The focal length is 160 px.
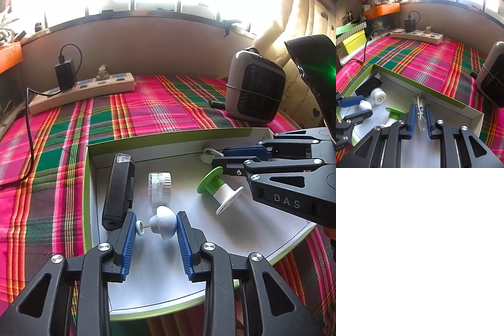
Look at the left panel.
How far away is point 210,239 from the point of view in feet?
0.41

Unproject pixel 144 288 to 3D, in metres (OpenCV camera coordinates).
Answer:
(-0.016, 0.090, 0.094)

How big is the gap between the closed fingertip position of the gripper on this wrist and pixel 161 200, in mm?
15

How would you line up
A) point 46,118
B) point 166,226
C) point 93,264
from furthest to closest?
1. point 46,118
2. point 166,226
3. point 93,264

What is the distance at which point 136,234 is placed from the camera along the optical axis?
0.12 meters

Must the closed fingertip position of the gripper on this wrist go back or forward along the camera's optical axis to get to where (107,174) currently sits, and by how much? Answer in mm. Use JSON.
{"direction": "forward", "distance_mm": 32}

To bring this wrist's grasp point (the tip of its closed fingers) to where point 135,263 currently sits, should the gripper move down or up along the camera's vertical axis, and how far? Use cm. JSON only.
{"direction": "down", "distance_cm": 3.3}

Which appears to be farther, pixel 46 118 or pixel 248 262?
pixel 46 118

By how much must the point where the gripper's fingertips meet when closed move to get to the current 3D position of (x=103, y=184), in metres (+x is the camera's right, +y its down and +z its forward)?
(-0.055, -0.025, 0.024)

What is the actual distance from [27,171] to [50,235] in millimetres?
105

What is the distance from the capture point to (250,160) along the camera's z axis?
12.5 centimetres

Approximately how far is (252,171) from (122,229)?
0.346 feet

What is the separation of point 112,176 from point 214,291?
11.1cm

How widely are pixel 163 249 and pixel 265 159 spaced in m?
0.13

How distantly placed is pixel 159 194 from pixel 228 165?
7.2cm

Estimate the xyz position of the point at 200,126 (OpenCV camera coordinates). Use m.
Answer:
(0.050, -0.065, 0.239)

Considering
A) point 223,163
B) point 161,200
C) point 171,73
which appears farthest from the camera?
point 171,73

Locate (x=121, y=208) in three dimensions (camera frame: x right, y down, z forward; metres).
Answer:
(-0.034, 0.029, 0.110)

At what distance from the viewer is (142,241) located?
11.9 centimetres

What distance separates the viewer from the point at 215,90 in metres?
0.38

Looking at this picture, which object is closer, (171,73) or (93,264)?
(93,264)

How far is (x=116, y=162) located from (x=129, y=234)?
7.1 centimetres

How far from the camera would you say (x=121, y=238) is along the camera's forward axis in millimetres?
80

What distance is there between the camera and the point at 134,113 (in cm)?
24.6

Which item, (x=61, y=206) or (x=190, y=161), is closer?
(x=61, y=206)

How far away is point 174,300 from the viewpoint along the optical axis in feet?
0.29

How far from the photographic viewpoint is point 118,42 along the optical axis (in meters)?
0.35
